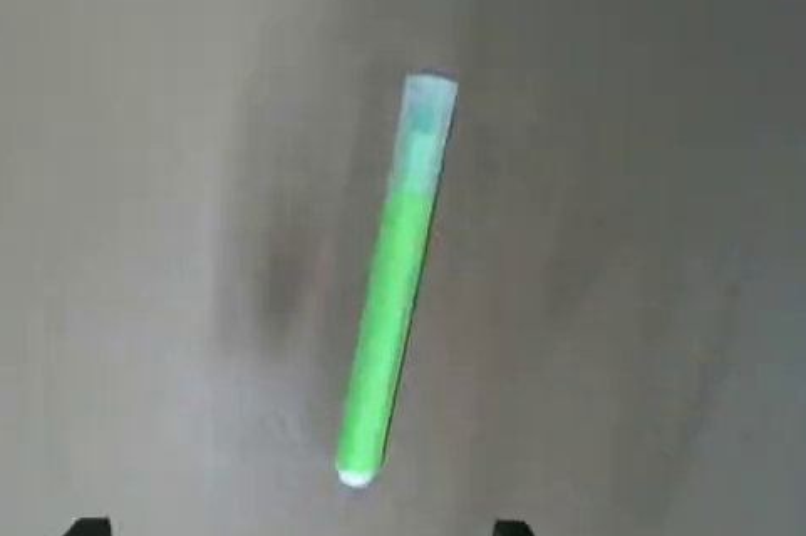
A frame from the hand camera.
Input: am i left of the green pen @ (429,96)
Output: yes
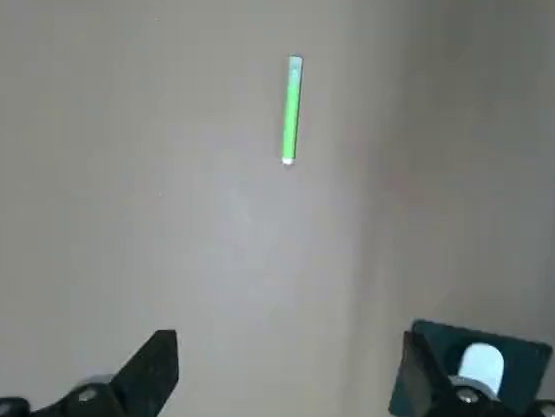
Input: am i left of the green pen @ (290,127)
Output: no
